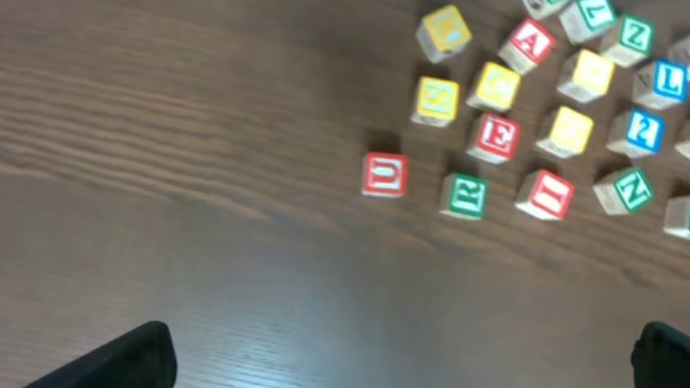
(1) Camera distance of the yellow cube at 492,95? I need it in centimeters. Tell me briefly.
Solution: The yellow cube at 492,95 lies at roughly 37.5 cm from the camera.
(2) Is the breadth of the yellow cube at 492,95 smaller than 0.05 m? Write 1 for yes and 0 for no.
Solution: 1
